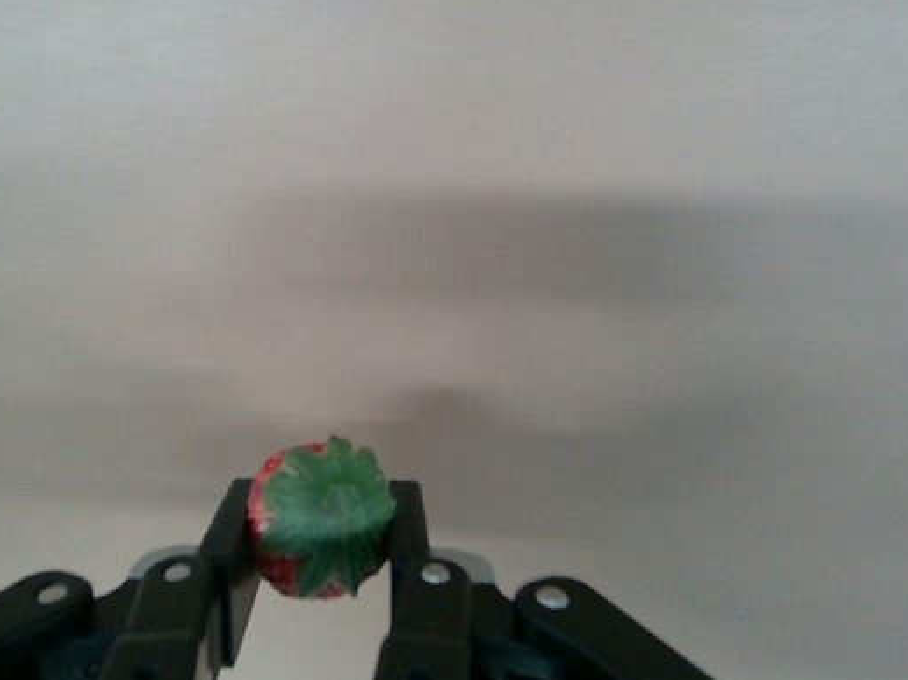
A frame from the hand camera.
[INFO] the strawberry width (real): 3 cm
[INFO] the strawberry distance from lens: 13 cm
